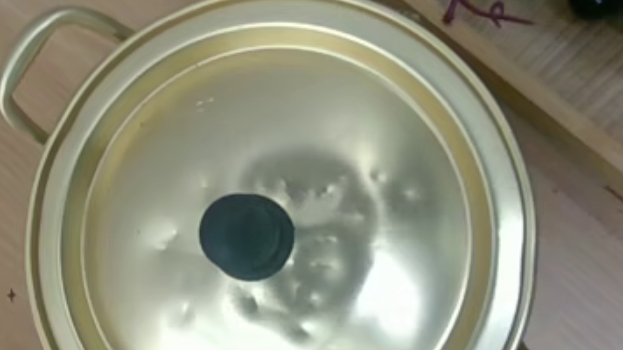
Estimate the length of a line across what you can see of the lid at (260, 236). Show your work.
Actual size: about 16.8 cm
Endpoints: (32, 217), (533, 259)
Apparent size = sqrt((533 - 32)^2 + (259 - 217)^2) = 503 px
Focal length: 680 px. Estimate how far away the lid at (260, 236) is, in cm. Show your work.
Distance = focal length * actual size / apparent size = 680 * 16.8 / 503 = 22.7 cm
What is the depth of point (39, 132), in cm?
25.1
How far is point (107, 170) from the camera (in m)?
0.25
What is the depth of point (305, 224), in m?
0.22
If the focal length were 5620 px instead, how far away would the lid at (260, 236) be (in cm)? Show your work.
Distance = focal length * actual size / apparent size = 5620 * 16.8 / 503 = 187.7 cm
